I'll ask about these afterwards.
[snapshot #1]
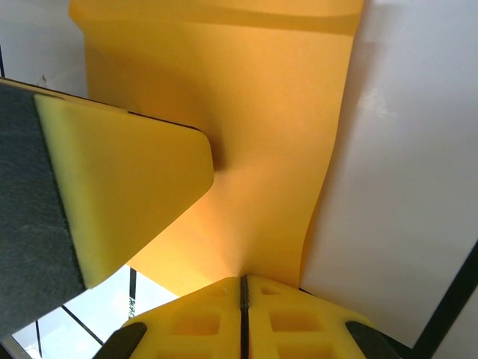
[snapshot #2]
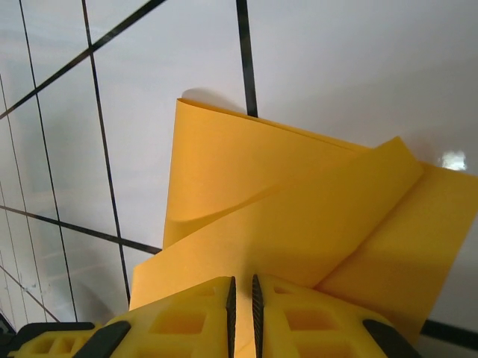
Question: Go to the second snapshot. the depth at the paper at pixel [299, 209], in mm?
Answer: Close to 77 millimeters.

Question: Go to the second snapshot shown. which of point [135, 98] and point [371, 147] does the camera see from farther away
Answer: Looks like point [135, 98].

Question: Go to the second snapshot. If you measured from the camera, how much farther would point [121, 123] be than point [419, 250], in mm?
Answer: 76 millimeters behind.

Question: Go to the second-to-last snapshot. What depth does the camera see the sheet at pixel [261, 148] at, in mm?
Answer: About 79 millimeters from the camera.

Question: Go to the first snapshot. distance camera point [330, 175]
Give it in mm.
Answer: Roughly 71 millimeters.

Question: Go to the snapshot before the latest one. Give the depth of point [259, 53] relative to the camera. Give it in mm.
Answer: It's about 72 millimeters away.

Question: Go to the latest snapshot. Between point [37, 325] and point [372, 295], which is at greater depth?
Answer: Point [37, 325].

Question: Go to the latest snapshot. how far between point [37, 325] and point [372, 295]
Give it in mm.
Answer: Close to 187 millimeters.

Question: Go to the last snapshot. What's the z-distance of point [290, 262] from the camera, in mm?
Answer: Depth: 82 millimeters.

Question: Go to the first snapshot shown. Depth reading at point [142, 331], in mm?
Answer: That's 60 millimeters.

